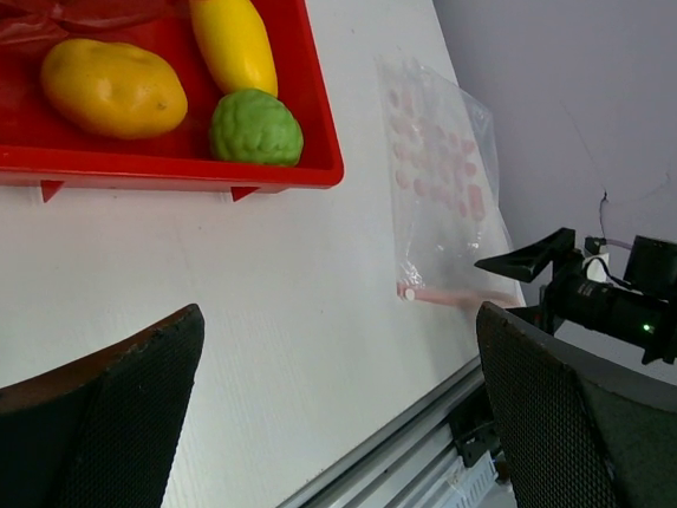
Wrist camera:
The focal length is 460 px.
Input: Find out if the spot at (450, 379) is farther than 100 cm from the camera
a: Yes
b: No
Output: b: No
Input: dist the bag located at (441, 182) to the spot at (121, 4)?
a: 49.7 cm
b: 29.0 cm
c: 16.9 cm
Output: a: 49.7 cm
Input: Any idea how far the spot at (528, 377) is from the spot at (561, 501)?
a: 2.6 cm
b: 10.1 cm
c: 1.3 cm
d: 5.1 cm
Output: a: 2.6 cm
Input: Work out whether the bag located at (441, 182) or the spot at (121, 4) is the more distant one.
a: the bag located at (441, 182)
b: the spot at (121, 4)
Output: a: the bag located at (441, 182)
